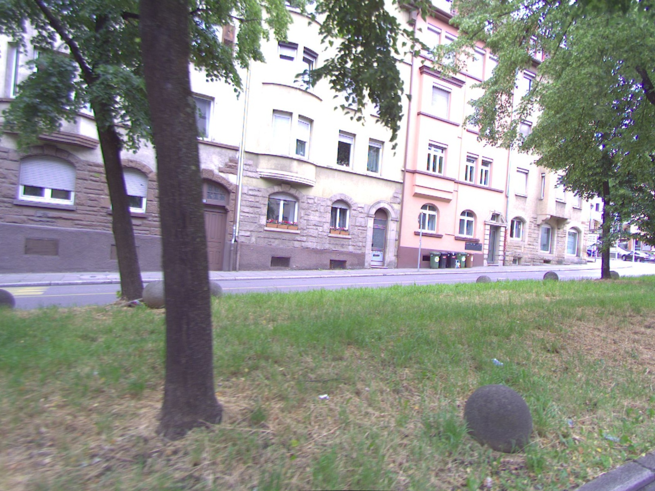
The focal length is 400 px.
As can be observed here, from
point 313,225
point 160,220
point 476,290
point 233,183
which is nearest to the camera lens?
point 160,220

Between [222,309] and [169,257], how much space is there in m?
3.66

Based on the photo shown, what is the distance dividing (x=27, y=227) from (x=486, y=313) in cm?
1542

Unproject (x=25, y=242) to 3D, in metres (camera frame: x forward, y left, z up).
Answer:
(14.68, 10.50, 0.12)

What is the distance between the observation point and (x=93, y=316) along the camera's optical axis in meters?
5.69

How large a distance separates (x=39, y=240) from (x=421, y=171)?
17779mm

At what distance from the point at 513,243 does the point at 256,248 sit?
1809cm

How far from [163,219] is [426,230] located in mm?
21546

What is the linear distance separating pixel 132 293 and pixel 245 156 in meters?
12.0

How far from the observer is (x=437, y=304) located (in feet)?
22.3

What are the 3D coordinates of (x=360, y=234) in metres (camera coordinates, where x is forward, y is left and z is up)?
(21.23, -1.79, 0.57)

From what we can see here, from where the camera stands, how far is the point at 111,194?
695cm

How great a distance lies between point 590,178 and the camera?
15.3 meters

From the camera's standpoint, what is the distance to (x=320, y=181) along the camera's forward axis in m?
20.0

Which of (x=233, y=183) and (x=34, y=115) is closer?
(x=34, y=115)

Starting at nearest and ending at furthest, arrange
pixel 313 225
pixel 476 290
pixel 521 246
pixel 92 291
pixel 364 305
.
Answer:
pixel 364 305 < pixel 476 290 < pixel 92 291 < pixel 313 225 < pixel 521 246

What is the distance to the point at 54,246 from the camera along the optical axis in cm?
1513

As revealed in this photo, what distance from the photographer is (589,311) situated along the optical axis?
284 inches

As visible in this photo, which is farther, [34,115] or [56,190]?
[56,190]

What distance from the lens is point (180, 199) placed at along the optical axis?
9.20 ft

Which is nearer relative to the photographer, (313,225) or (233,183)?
(233,183)

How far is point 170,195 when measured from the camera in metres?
2.76

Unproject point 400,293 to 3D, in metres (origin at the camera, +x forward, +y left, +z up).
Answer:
(8.04, -1.47, -0.94)
